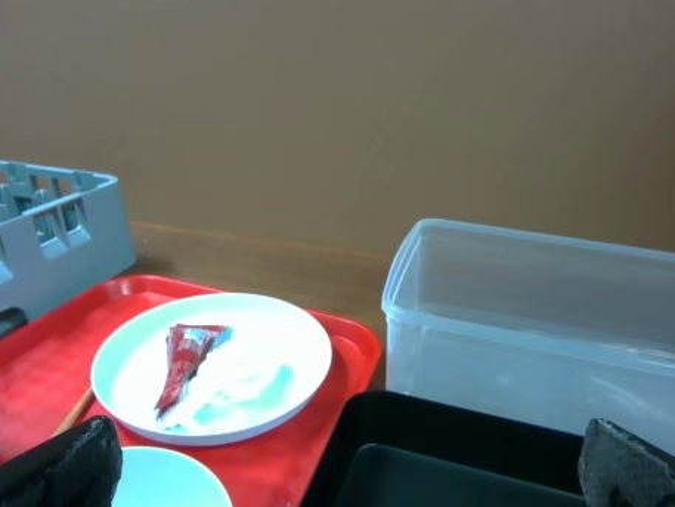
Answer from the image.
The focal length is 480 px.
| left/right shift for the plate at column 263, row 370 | 0.072 m left |
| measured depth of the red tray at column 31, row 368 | 0.383 m |
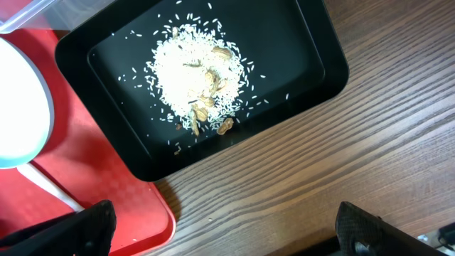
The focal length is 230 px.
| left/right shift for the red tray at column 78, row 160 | 0.210 m left |
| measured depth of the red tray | 0.325 m |
